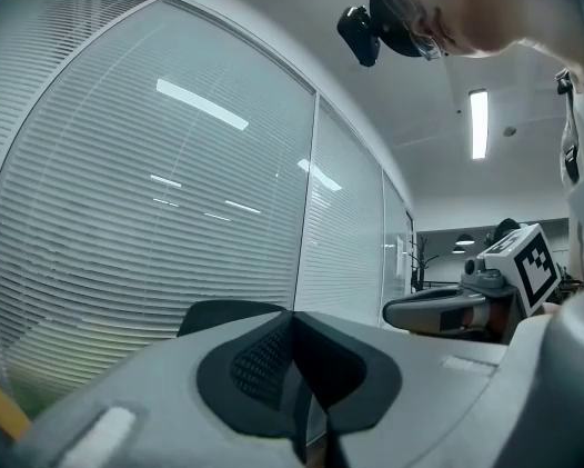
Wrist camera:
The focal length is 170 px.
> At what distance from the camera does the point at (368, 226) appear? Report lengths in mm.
about 1246 millimetres
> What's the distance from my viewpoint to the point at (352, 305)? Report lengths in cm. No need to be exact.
about 102 centimetres
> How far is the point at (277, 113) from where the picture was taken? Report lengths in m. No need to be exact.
about 0.70 metres
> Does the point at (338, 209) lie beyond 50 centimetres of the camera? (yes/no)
yes
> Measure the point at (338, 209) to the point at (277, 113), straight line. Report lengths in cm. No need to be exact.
about 61 centimetres
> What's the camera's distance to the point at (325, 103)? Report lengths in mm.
about 1005 millimetres
